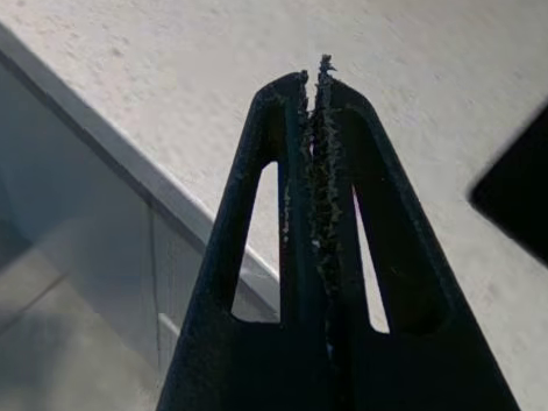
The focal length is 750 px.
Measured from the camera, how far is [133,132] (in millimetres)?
406

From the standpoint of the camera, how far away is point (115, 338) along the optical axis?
1.193 metres

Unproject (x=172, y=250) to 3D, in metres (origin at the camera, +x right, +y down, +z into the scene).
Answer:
(-0.076, 0.033, 0.564)

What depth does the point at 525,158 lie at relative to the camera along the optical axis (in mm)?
424

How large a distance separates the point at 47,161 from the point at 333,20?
329mm

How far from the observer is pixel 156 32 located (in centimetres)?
43.3

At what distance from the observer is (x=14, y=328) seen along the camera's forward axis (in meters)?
1.175

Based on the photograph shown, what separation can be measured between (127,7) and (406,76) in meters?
0.171

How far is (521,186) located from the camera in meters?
0.416

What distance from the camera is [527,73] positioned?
17.90 inches

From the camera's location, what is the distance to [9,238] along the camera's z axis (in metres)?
1.231

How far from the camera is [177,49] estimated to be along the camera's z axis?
431mm

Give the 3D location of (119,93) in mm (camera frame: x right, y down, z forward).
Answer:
(-87, -63, 415)

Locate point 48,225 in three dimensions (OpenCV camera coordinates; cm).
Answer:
(-28.6, 2.4, 93.9)
